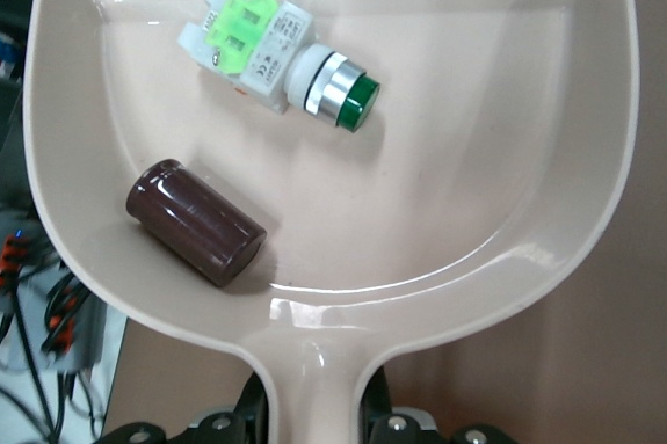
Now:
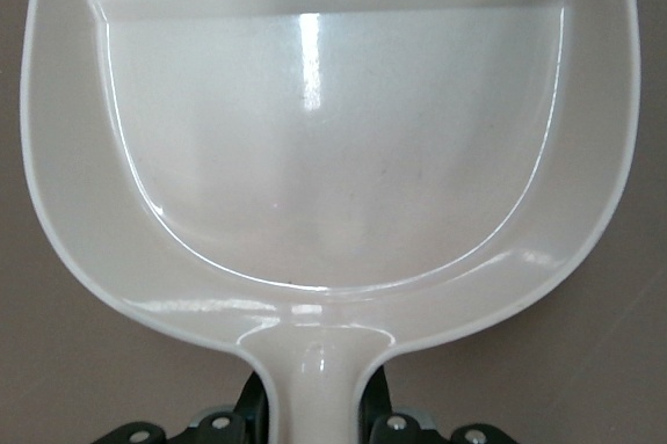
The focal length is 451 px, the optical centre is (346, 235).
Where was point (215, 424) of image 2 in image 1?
on the gripper
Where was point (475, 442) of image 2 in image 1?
on the gripper
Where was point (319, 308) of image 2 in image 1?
moved
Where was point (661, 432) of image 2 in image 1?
out of view
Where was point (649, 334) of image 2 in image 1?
out of view
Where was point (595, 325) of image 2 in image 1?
out of view
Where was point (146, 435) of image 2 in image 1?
on the gripper
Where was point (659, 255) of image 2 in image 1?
out of view
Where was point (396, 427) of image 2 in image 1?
on the gripper
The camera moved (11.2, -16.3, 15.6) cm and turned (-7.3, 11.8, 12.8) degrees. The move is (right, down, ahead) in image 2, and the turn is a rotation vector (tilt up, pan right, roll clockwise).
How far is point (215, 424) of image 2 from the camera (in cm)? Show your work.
Same point in image 1: it moves with the camera, so can't triangulate
Depth: about 11.7 cm
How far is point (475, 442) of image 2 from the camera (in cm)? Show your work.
Same point in image 1: it moves with the camera, so can't triangulate
Depth: about 10.7 cm
